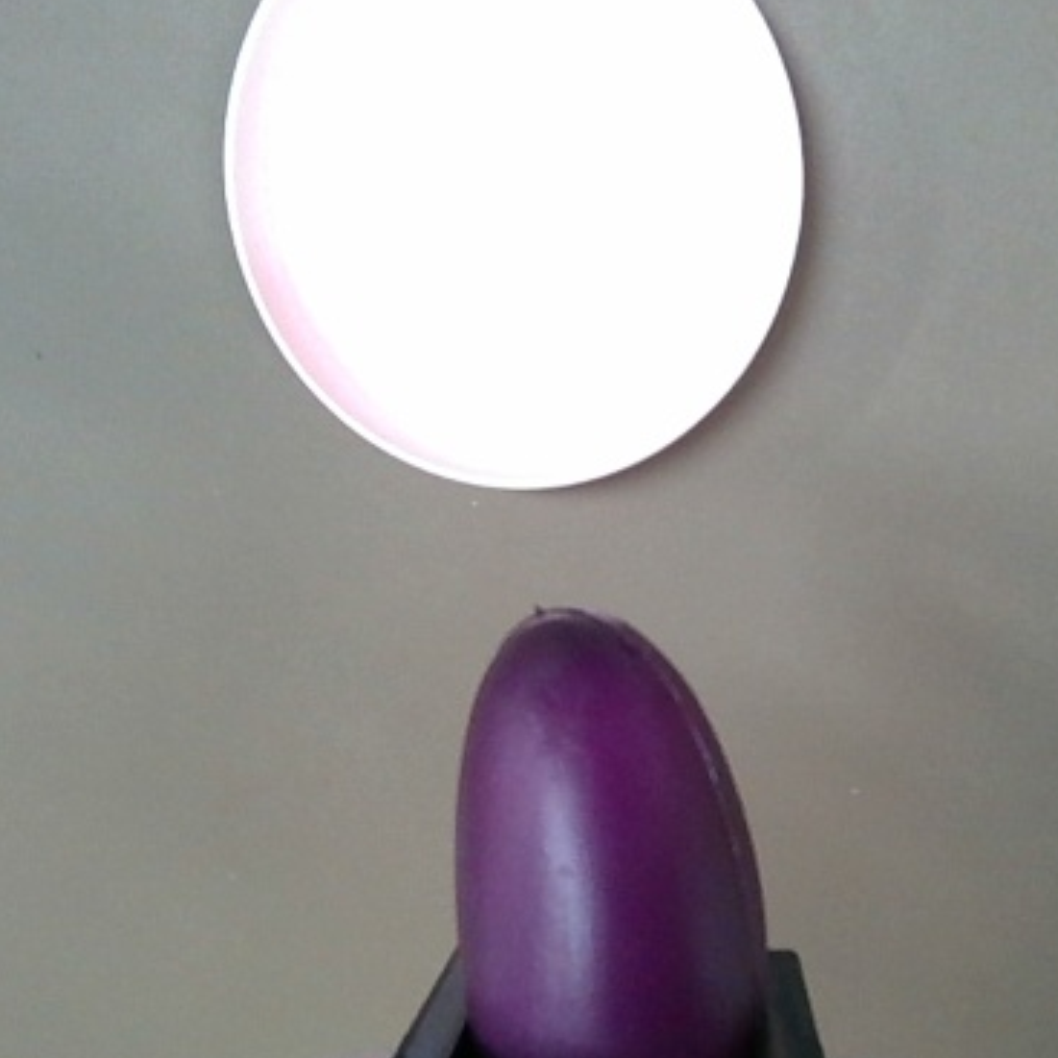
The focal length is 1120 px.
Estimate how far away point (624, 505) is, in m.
0.42
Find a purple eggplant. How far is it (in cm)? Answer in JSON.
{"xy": [606, 863], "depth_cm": 12.2}
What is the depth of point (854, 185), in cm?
37.5
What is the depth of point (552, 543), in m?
0.43
